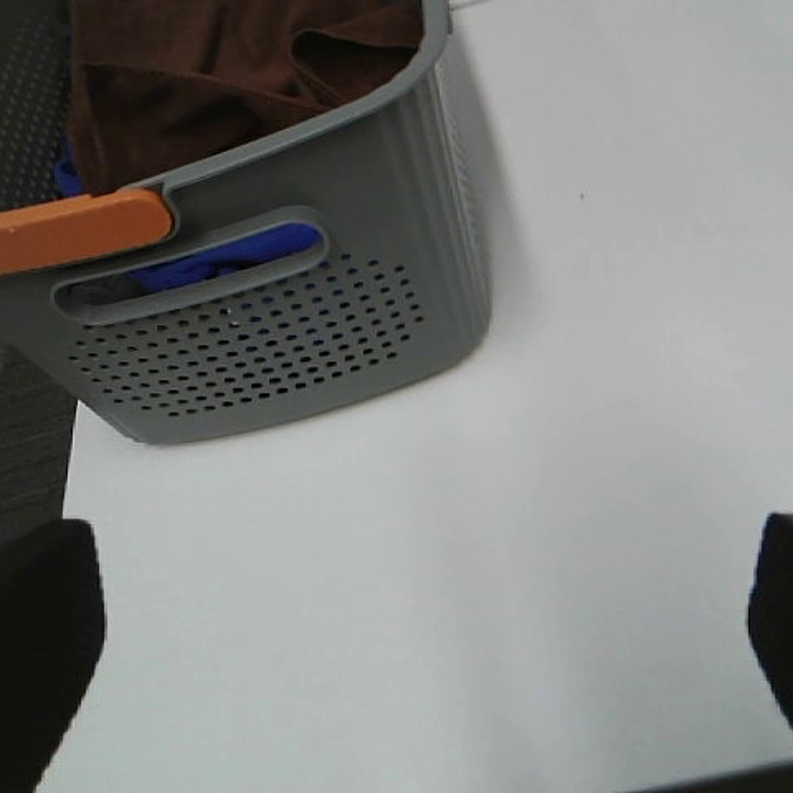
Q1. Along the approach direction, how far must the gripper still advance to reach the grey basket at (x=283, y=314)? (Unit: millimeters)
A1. 263 mm

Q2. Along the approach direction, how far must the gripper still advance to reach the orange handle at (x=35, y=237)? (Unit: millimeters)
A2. 207 mm

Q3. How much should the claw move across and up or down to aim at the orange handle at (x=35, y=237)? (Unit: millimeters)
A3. 145 mm to the left, then 6 mm up

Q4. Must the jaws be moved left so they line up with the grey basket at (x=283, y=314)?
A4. Yes

